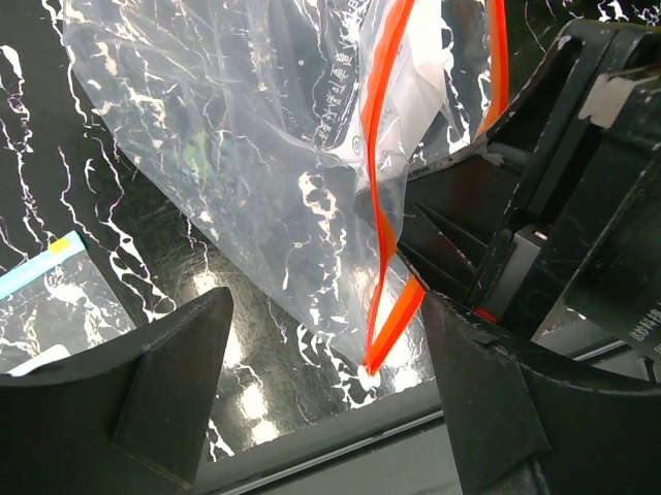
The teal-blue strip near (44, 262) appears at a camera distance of 31.9 cm.
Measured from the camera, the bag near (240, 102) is 32.7 cm away.
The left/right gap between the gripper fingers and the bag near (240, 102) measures 7.5 cm to the left.
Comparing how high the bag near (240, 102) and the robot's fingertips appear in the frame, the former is higher.
